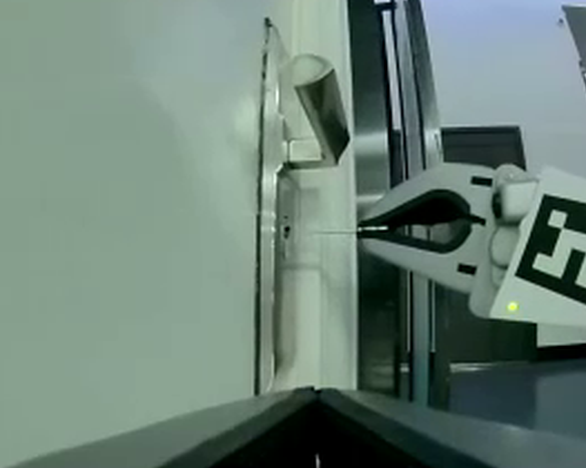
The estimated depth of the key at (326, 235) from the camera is 34.7 cm.
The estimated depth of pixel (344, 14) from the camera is 45.1 cm.
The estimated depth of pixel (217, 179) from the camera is 20.3 cm.
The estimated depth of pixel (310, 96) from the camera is 18.3 cm.
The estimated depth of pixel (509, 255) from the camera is 18.6 cm.
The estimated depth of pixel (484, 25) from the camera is 298.3 cm.
